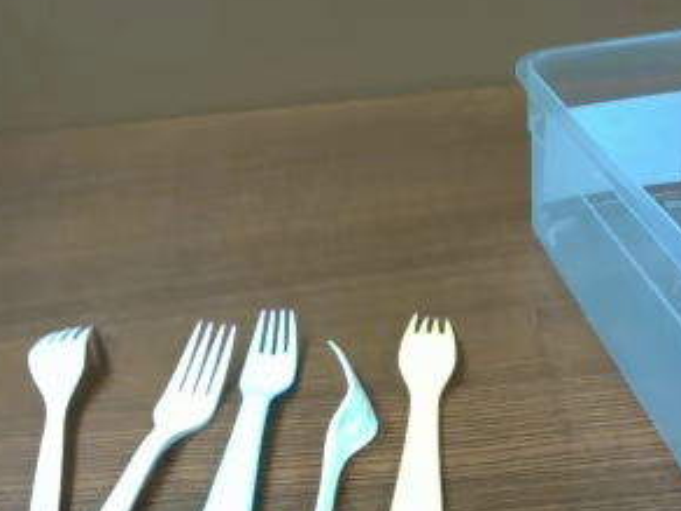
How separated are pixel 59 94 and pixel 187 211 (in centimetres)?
19.7

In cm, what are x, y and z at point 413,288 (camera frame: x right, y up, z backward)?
(3.9, -1.8, -40.2)

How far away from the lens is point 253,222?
47.3cm

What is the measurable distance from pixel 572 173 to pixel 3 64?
1.513 feet

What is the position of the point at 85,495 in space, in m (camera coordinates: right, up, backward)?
(-0.104, -0.098, -0.309)

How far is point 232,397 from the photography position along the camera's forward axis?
1.141 ft

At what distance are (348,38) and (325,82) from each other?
4.0 cm

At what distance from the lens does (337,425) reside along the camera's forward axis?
12.67 inches

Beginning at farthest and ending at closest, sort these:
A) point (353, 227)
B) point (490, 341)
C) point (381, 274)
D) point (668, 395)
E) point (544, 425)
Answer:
point (353, 227) > point (381, 274) > point (490, 341) > point (544, 425) > point (668, 395)

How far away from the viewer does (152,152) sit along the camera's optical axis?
22.44 inches

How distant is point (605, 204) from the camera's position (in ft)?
1.005

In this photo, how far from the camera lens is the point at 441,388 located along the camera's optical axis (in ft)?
1.097

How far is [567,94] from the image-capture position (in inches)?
15.78

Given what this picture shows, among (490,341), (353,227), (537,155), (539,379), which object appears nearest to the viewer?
(539,379)

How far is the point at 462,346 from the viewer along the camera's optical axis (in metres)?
0.362

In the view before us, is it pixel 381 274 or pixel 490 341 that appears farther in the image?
pixel 381 274

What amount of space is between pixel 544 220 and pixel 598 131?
0.060 meters

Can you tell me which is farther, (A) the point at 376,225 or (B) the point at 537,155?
(A) the point at 376,225

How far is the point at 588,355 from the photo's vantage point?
1.138 ft

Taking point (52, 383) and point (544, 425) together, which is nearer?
point (544, 425)

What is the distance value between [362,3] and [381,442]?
14.59 inches

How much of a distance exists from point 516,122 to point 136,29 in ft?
0.965

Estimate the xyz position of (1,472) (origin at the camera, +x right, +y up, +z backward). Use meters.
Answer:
(-0.145, -0.093, -0.324)
